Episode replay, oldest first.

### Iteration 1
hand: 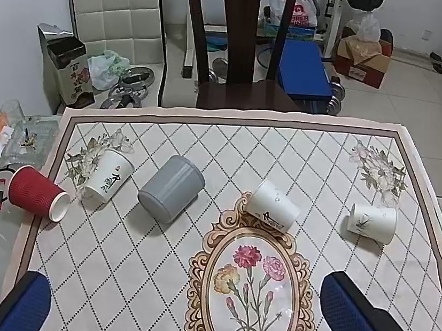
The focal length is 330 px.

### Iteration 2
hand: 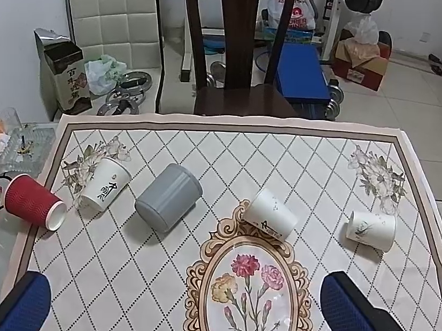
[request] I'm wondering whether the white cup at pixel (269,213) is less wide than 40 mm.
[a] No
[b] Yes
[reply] a
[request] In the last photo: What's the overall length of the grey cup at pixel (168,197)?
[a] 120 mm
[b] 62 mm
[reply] a
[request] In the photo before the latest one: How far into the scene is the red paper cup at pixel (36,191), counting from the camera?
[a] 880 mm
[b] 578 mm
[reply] b
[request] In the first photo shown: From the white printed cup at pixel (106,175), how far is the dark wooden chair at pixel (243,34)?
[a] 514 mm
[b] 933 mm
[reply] b
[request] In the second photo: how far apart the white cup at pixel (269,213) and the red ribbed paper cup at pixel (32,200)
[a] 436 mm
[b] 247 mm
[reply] a
